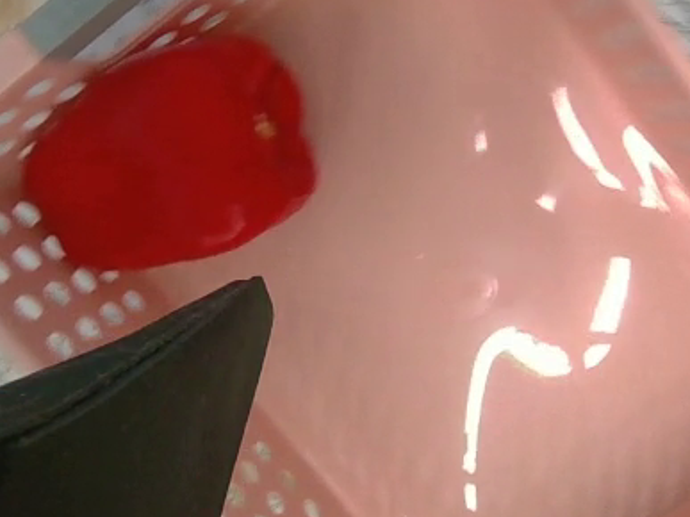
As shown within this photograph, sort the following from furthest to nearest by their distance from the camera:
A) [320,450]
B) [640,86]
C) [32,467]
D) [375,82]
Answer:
[320,450]
[375,82]
[640,86]
[32,467]

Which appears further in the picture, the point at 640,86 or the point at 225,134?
the point at 640,86

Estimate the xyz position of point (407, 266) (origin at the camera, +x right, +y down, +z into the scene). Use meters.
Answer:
(0.026, 0.003, 0.305)

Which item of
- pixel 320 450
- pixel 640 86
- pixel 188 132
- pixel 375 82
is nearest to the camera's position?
pixel 188 132

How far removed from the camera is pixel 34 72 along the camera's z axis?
0.23 metres

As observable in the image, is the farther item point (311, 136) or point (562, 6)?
point (311, 136)

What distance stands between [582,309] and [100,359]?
0.23 metres

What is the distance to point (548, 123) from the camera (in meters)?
0.29

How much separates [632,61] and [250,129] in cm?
14.0

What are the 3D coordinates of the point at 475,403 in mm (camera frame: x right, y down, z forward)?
(53, 59, 312)

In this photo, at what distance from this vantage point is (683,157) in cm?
27.7

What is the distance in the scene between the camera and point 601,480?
31.0 centimetres

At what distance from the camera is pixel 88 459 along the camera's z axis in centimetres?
9.5

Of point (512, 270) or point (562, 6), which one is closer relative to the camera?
point (562, 6)

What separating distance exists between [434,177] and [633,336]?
0.10m

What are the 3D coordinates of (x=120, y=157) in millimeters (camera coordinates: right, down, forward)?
(-66, -31, 249)

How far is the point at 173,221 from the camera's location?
254 millimetres

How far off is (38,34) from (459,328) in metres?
0.18

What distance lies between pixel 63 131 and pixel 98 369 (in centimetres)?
16.9

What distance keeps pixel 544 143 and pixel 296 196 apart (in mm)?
97

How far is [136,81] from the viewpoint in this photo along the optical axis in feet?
0.79

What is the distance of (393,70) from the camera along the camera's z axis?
0.957ft

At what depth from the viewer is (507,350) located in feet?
1.00
